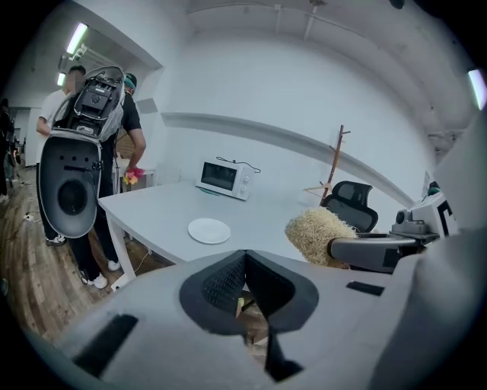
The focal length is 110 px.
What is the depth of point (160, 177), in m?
1.105
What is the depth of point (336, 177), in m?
1.142
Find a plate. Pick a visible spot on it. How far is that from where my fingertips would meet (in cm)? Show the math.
Where the fingertips would meet: at (251, 247), depth ~ 11.0 cm
Plate: at (207, 231), depth ~ 38.0 cm
Ahead = object depth - fingertip depth = 38.0 - 11.0 = 27.0 cm
Right of the fingertips ~ -13.6 cm
Down from the fingertips ~ 7.3 cm
Distance = sqrt(ahead**2 + right**2 + down**2) = sqrt(27.0**2 + (-13.6)**2 + 7.3**2) = 31.1 cm
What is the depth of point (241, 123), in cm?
116.2
